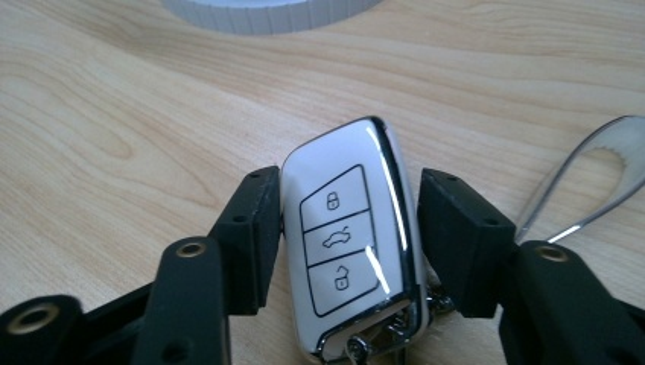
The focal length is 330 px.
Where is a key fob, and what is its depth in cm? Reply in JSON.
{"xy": [356, 260], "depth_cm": 8.8}
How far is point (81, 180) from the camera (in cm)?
13.5
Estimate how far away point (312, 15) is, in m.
0.165
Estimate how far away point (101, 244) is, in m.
0.121
